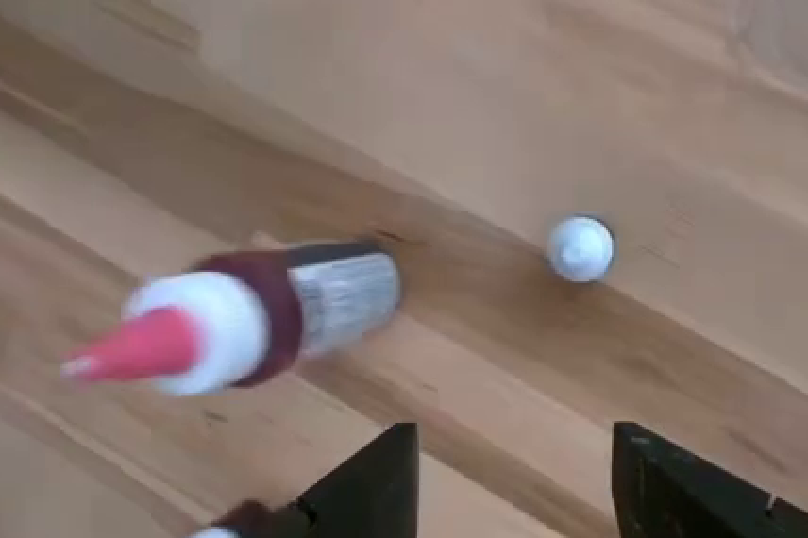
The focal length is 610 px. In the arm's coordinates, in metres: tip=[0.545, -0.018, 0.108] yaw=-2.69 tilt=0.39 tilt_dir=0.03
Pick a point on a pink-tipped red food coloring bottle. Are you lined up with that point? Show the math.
Pink-tipped red food coloring bottle: pixel (236, 319)
Spot straight below the gripper: (598, 338)
Error right in the image ~ -0.067 m
Error up in the image ~ 0.017 m
Image right, in the arm's axes = (cos(yaw), sin(yaw)) = (cos(-2.69), sin(-2.69)) = (-0.900, -0.436)
Image up, in the arm's axes = (-sin(yaw), cos(yaw)) = (0.436, -0.900)
Move = error right * image right + error up * image up = -0.067 * (-0.900, -0.436) + 0.017 * (0.436, -0.900) = (0.068, 0.014) m
Target = tip + move = (0.545, -0.018) + (0.068, 0.014) = (0.613, -0.004) m
Length of the move = sqrt(0.068**2 + 0.014**2) = 0.069 m
Lined up (within 0.02 m)? 0.069 >= 0.02, so no
